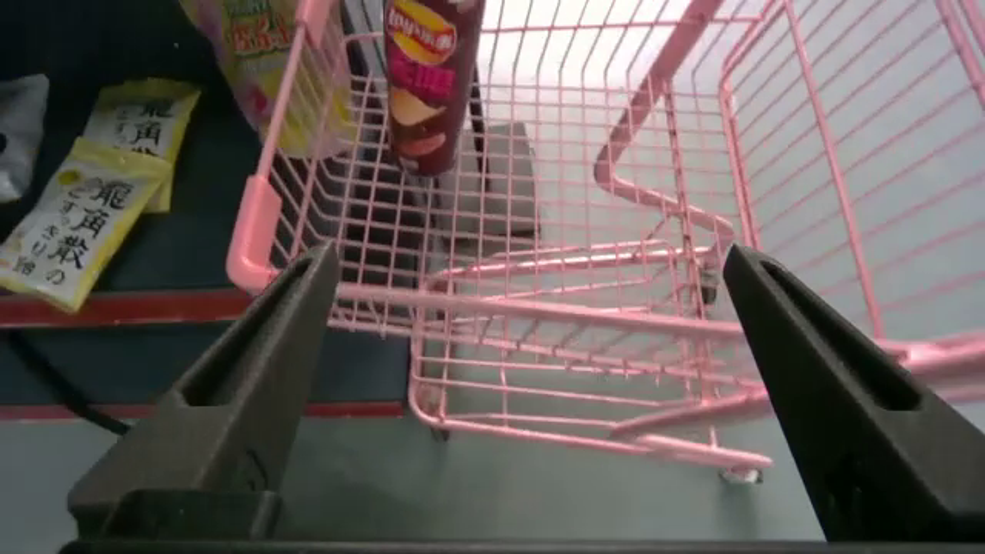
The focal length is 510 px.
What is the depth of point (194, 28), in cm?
57.7
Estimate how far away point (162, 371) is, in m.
0.915
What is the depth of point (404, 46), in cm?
34.8
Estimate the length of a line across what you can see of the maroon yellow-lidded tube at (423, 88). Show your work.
True span ~ 6.1 cm
Endpoints: (388, 88), (468, 88)
Apparent span = 468 - 388 = 80 px
